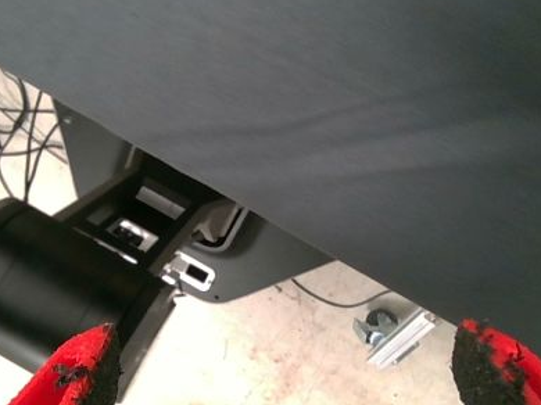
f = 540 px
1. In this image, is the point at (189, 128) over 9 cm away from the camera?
Yep
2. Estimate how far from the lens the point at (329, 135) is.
13.3 cm
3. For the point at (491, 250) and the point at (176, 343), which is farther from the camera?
The point at (176, 343)
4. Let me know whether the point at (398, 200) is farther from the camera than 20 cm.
Nope
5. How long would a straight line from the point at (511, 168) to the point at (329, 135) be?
4.2 cm
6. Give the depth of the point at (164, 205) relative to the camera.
78.0 cm
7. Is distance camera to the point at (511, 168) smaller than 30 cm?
Yep
